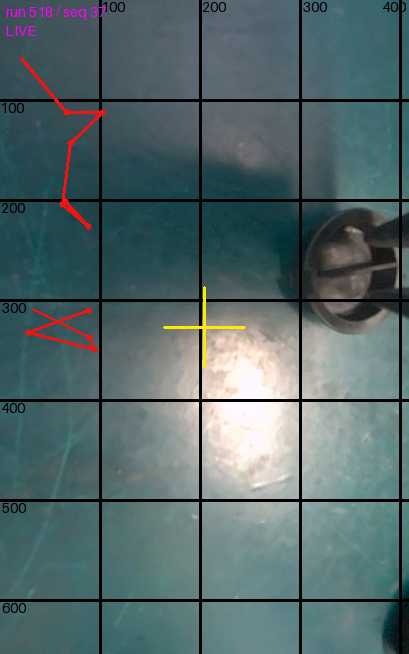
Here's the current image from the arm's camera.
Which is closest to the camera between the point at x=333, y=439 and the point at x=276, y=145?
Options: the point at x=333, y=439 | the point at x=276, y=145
the point at x=276, y=145
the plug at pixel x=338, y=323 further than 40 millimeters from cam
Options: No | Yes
Yes
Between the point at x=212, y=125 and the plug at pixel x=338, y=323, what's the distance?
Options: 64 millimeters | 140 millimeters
64 millimeters
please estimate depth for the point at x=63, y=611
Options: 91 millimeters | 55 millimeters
91 millimeters
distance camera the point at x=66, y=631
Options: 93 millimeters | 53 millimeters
93 millimeters
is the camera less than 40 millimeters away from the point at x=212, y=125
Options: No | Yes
No
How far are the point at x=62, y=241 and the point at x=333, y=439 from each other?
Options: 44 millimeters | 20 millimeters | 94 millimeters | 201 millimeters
94 millimeters
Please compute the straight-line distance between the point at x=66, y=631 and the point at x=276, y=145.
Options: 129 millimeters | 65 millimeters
129 millimeters
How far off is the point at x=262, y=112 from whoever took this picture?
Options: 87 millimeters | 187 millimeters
87 millimeters
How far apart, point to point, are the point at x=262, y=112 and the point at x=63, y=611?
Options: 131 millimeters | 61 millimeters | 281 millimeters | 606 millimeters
131 millimeters
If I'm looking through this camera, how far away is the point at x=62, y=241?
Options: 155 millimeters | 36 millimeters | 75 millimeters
75 millimeters
